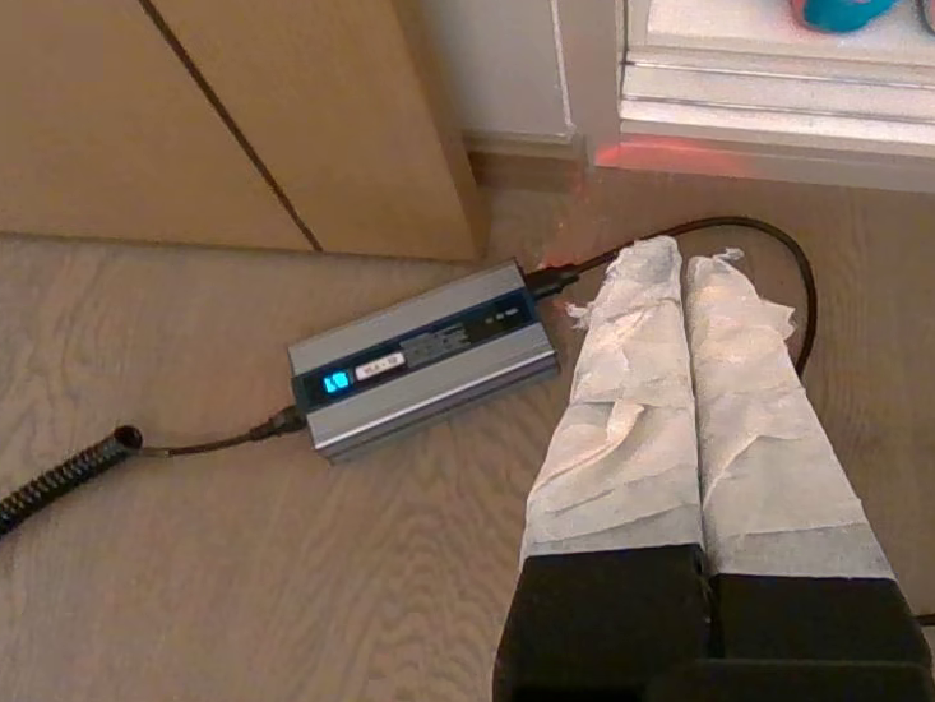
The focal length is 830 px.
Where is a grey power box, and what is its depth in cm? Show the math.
Location: (454, 345)
Edge pixels: (300, 409), (536, 315)
Apparent size = sqrt((536 - 300)**2 + (409 - 315)**2) = 254 px
Physical size ~ 21.7 cm
Distance = focal length * physical size / apparent size = 830 * 21.7 / 254 = 70.9 cm
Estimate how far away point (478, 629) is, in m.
0.678
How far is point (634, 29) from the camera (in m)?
0.812
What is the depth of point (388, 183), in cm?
68.6
